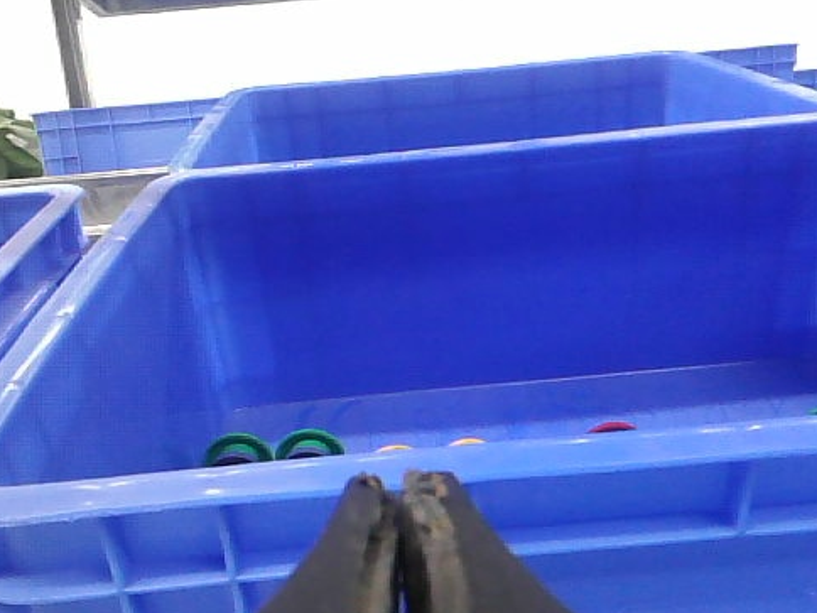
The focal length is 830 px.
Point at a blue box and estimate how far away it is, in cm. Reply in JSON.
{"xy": [355, 117], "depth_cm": 79.3}
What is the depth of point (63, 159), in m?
1.514
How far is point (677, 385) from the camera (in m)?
0.532
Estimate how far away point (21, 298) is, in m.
0.375
